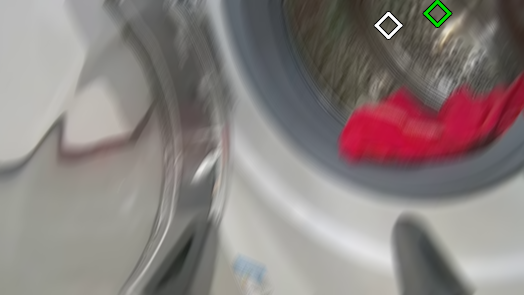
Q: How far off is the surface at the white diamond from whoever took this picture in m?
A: about 0.705 meters
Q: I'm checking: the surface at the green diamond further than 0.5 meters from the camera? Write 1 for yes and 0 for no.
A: 1
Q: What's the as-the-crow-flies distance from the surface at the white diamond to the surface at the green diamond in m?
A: about 0.080 meters
